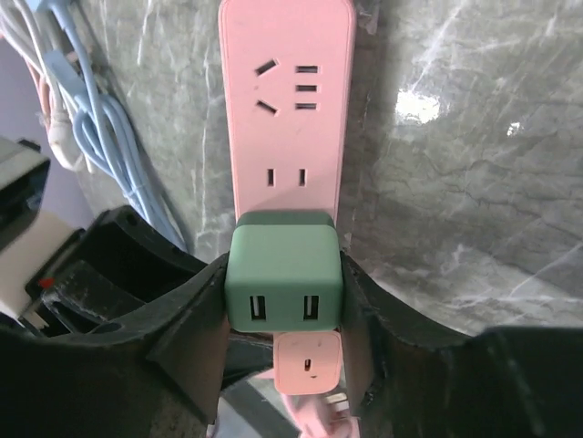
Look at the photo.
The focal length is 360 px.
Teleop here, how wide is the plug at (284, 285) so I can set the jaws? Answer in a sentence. The real width of the plug at (284, 285) is roughly 3.9 centimeters.
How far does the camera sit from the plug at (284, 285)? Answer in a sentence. The camera sees the plug at (284, 285) at a depth of 11.9 centimeters.
